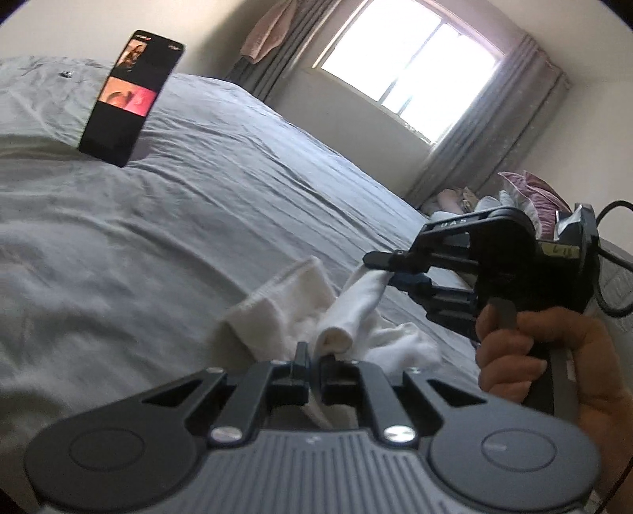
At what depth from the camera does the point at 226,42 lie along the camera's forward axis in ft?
6.043

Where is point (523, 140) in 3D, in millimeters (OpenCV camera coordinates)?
(1991, -1294, 2037)

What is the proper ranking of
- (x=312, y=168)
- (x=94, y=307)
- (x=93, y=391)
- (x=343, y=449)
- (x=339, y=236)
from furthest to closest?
(x=312, y=168)
(x=339, y=236)
(x=94, y=307)
(x=93, y=391)
(x=343, y=449)

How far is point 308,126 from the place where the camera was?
7.993 ft

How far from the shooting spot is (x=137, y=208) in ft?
0.771

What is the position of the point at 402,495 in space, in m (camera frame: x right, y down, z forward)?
(0.017, 0.040, 0.042)

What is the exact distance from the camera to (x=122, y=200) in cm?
22.7

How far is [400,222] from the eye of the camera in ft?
3.264

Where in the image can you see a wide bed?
[190, 222]

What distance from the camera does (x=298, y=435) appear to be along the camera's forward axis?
0.199ft

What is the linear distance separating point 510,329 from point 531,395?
0.048 metres

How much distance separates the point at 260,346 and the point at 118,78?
340 millimetres

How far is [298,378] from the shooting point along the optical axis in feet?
0.333

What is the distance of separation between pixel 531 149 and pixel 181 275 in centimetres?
311.4

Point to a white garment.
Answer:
(285, 308)

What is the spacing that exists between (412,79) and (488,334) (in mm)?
2901

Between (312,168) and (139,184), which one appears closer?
(139,184)

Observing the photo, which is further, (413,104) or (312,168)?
(413,104)

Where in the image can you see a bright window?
[412, 67]

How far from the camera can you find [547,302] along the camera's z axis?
0.495ft

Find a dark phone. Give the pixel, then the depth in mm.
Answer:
[131,99], 249 mm
